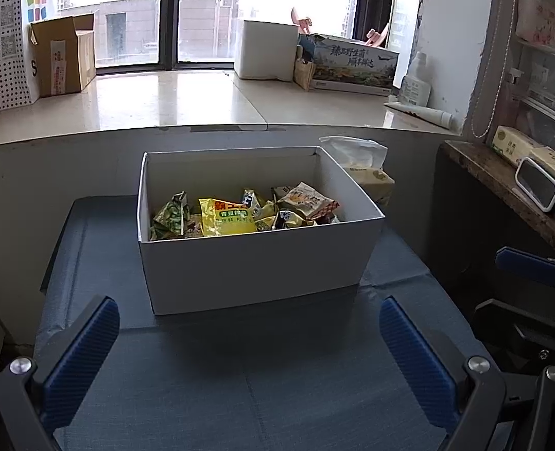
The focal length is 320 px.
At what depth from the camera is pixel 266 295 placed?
1.291ft

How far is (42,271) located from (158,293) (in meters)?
0.479

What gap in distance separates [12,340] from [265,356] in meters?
0.923

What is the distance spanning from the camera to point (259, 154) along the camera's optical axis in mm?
497

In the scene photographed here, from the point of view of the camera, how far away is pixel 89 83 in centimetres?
73.5

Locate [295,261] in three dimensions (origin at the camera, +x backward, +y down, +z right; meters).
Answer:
(-0.369, 0.042, 0.021)

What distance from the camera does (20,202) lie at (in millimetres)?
475

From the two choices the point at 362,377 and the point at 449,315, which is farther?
the point at 449,315

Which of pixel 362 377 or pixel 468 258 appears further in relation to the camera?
pixel 468 258

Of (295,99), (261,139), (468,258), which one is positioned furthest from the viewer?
(468,258)

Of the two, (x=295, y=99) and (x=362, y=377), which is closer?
(x=362, y=377)

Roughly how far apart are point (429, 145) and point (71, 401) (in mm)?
823

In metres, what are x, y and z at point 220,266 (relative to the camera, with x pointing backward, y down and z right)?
(-0.336, 0.045, -0.061)

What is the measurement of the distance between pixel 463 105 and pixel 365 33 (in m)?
0.531

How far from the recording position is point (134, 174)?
1.753ft

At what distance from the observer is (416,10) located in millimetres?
797

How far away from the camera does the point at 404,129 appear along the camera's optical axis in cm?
67.0

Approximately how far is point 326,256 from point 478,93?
663mm

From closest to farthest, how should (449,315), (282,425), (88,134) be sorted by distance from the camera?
1. (282,425)
2. (449,315)
3. (88,134)

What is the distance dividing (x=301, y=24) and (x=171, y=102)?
55.8cm

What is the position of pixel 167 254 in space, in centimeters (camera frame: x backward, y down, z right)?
(-30.3, 3.0, -11.0)

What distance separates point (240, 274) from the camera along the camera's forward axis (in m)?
0.354

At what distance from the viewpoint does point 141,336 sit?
13.01 inches
